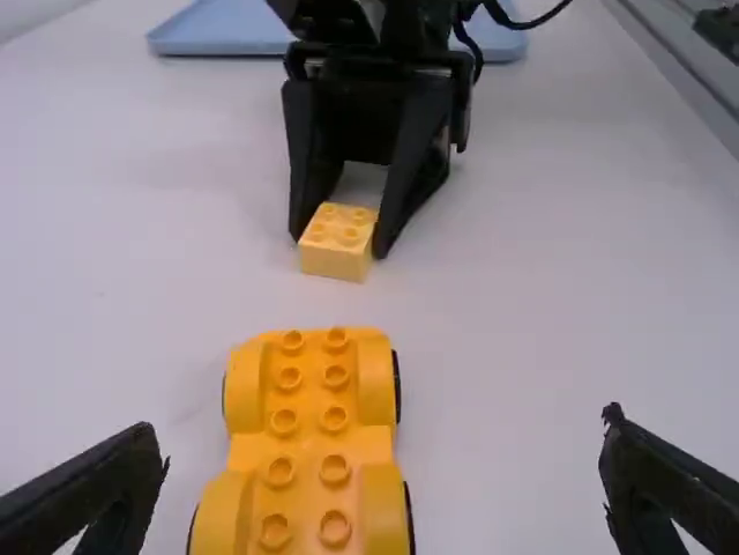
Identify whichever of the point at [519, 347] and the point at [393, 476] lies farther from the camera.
the point at [519, 347]

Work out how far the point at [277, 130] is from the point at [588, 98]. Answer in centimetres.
25.3 cm

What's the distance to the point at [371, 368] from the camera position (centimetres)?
15.1 cm

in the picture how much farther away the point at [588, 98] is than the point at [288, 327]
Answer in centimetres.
16.6 cm

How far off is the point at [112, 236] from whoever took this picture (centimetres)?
24.9 cm

